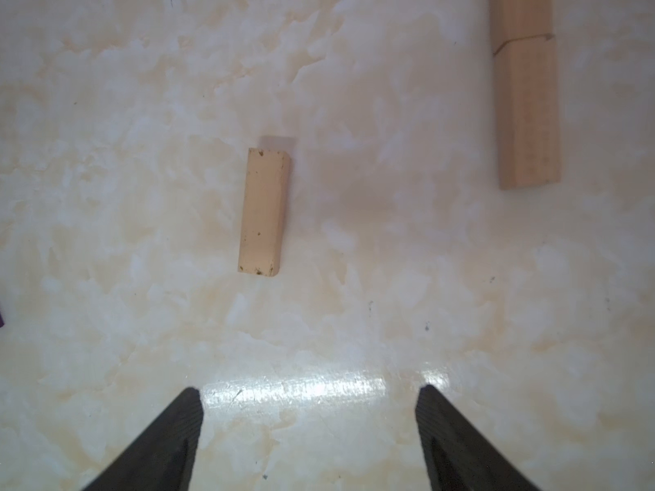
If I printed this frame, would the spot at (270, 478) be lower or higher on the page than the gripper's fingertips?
lower
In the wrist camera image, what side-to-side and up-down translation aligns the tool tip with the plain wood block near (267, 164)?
0.024 meters to the left, 0.053 meters up
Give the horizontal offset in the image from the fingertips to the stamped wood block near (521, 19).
0.119 meters to the right
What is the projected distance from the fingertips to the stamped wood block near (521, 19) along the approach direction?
0.126 meters
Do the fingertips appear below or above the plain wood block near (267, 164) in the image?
below
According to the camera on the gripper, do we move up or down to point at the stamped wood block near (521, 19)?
up
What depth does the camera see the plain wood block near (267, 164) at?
0.175 meters
